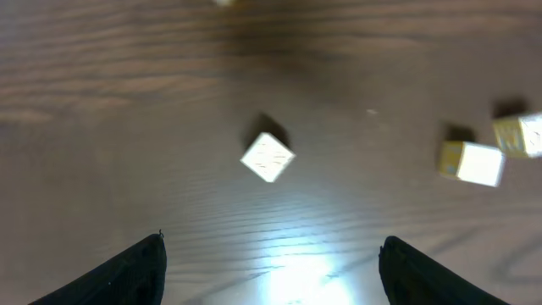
Q1. If the arm must stay on the far side of the block seen at (x=268, y=157) from the yellow cube seen at (x=518, y=130), which side of the block seen at (x=268, y=157) should it be on, left or right?
A1. left

Q2. Camera's view: is leftward or rightward the way to push the block seen at (x=268, y=157) so it ends up touching the yellow cube seen at (x=518, y=130)?
A2. rightward

